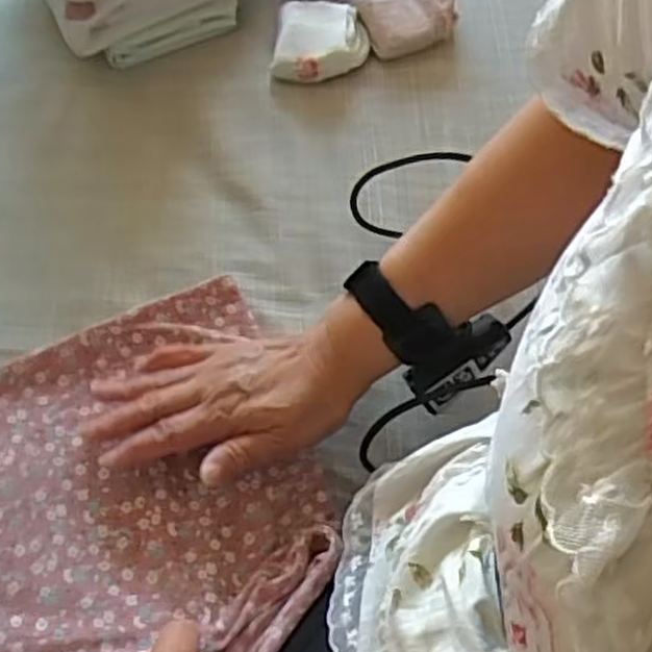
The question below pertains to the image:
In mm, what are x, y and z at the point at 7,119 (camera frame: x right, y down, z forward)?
(-271, -173, 683)

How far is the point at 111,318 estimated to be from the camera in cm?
55.1

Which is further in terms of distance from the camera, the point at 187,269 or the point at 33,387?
the point at 187,269

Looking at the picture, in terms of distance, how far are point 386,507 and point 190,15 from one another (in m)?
0.49

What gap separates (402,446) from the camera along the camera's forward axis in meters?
0.55

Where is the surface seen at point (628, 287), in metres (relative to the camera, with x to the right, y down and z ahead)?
(0.072, -0.008, 0.196)

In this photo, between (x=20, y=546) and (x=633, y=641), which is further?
(x=20, y=546)

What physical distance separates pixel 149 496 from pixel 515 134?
0.30 m

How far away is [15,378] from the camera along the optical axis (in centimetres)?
52.7

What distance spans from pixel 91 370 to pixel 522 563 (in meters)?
0.40

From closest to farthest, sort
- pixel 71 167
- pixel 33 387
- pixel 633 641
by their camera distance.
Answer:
pixel 633 641
pixel 33 387
pixel 71 167

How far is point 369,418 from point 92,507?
0.19 meters

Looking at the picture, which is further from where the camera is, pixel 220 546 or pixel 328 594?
pixel 220 546

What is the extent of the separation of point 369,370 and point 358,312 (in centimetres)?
3.5

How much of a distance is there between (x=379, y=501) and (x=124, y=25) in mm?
481

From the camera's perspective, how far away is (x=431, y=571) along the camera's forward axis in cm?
34.2

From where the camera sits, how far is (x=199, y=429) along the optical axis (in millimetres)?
476

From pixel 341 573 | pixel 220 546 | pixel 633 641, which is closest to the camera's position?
pixel 633 641

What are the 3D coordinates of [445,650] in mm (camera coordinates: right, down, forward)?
(47, 130, 309)

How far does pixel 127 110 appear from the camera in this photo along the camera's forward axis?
2.252ft

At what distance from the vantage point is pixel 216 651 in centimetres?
42.9

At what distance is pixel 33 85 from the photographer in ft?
2.32

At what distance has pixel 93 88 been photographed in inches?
27.64
